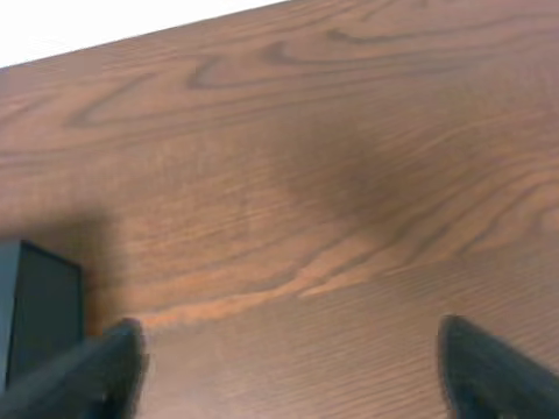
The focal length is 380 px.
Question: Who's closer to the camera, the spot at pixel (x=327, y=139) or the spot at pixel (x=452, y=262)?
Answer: The spot at pixel (x=452, y=262).

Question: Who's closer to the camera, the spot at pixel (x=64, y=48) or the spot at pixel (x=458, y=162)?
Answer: The spot at pixel (x=458, y=162).

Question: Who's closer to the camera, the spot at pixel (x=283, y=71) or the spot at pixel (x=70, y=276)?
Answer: The spot at pixel (x=70, y=276).

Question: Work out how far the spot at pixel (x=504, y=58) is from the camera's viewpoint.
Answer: Approx. 40 cm.

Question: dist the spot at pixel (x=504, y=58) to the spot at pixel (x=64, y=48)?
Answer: Approx. 50 cm.

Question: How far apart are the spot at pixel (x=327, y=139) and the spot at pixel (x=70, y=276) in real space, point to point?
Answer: Approx. 27 cm.

